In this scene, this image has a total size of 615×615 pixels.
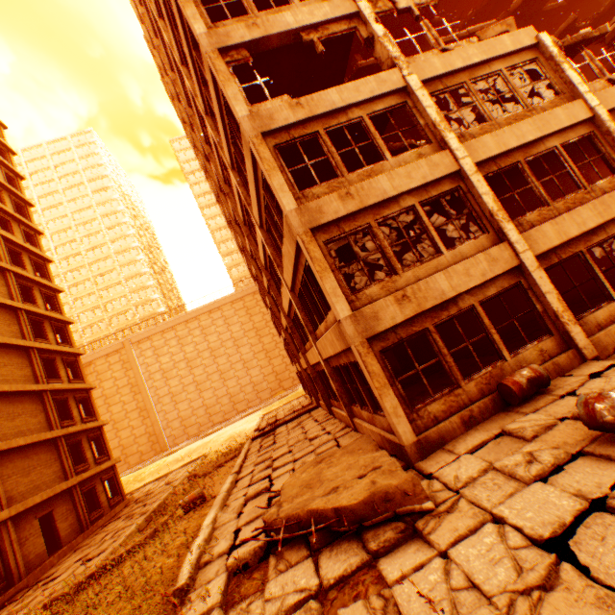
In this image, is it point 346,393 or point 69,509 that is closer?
point 346,393

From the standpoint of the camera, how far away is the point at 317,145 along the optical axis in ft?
33.0

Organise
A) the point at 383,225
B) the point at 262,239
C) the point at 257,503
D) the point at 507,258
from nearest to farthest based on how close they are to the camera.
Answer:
the point at 507,258
the point at 257,503
the point at 383,225
the point at 262,239

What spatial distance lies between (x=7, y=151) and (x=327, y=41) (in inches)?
1348

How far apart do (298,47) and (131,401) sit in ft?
170

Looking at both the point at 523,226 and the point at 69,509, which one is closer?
the point at 523,226

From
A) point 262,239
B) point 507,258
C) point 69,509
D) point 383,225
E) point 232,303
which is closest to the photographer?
point 507,258

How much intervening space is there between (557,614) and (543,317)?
22.5ft

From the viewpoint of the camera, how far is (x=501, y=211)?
8.14m

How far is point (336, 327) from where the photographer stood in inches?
306

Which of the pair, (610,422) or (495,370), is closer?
(610,422)

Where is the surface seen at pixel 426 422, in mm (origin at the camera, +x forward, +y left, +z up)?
(6906, -2665, -2579)

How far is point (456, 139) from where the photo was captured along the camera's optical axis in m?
8.56

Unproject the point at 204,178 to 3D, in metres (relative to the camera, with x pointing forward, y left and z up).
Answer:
(67.69, 22.74, 28.45)

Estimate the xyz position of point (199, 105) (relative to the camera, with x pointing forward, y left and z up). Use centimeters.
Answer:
(1397, 491, 919)

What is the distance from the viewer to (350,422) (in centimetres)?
1165

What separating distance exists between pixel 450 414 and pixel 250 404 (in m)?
45.7

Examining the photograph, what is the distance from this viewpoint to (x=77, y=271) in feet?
199

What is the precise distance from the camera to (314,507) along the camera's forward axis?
17.8ft

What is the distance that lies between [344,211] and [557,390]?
20.4 feet

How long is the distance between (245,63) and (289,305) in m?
9.09

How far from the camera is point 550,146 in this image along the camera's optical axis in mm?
9062

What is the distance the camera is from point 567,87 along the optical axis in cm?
963
